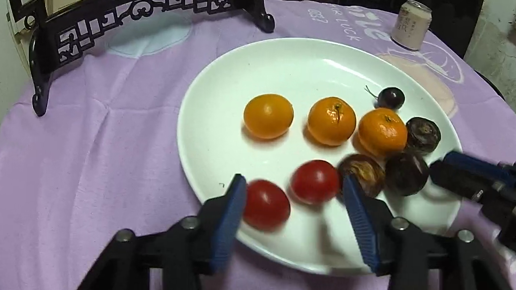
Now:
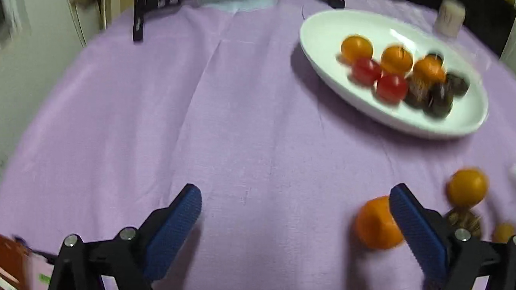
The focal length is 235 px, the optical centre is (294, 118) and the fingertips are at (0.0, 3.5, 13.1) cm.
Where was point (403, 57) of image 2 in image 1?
[338, 120]
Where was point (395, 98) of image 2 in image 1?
[319, 203]
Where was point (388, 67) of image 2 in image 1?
[317, 136]
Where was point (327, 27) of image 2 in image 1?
[235, 75]
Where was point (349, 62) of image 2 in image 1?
[256, 138]
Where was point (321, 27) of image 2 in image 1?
[226, 77]
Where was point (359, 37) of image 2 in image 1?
[270, 100]
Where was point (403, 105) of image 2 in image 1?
[335, 203]
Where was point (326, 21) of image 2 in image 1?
[234, 65]
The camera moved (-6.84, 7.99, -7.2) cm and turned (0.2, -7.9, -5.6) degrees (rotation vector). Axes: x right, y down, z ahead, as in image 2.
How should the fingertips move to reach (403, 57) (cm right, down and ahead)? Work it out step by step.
Match in image 1: (338, 120)
Lens distortion: too large to triangulate
Depth ≈ 24.6 cm
Right of the camera ≈ 12.6 cm
Down from the camera ≈ -7.1 cm
Offset = (right, down, depth) − fingertips = (12.6, -7.1, 24.6) − (0.0, 3.5, 13.1) = (12.6, -10.6, 11.5) cm
Would the fingertips close on that exact spot? no
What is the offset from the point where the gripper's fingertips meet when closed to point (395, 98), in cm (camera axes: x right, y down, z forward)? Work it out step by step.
Match in image 1: (319, 203)
Lens distortion: small
With the camera's turn undone = (319, 203) rotated by (-0.2, 7.9, 5.6) degrees = (344, 210)
Parallax in y = 210 − 98 = 112 px
Pixels from centre = 210 − 118 = 92 px
Depth = (focal length × move down − pixels from centre × move ahead) ÷ parallax = (235 × 7.99 − 92 × (-7.2)) ÷ 112 = (1877.65 − (-662.4)) ÷ 112 = 2540.05 ÷ 112 = 22.7 cm
Right of the camera ≈ 10.5 cm
Down from the camera ≈ -2.1 cm
Offset = (right, down, depth) − fingertips = (10.5, -2.1, 22.7) − (0.0, 3.5, 13.1) = (10.5, -5.6, 9.6) cm
Would the fingertips close on that exact spot? no
